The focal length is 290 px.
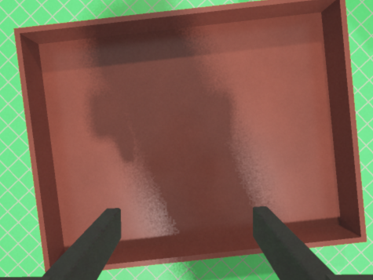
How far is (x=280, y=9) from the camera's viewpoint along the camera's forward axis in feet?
0.75

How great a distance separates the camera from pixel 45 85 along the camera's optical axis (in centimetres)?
24.5

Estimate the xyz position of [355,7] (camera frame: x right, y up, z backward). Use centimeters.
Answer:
(14.7, 11.5, -24.9)

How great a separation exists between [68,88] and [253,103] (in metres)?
0.16

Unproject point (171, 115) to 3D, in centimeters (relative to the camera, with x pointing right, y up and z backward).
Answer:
(-1.3, 2.1, -24.8)

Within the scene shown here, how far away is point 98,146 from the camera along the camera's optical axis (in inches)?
9.76

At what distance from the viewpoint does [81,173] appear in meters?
0.25

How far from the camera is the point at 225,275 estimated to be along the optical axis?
0.26m

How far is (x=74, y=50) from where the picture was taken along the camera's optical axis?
24.4 centimetres

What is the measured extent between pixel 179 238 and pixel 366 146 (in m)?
0.18

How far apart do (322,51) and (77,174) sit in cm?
23.8

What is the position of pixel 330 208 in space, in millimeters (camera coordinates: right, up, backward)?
(126, -61, -253)

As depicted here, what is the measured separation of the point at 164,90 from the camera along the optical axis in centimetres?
24.7

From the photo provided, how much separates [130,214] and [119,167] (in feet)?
0.14

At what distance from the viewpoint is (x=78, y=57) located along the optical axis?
9.62 inches

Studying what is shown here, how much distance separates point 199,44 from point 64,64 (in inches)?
4.64

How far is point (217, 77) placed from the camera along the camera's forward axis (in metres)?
0.25

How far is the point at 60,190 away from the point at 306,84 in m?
0.23
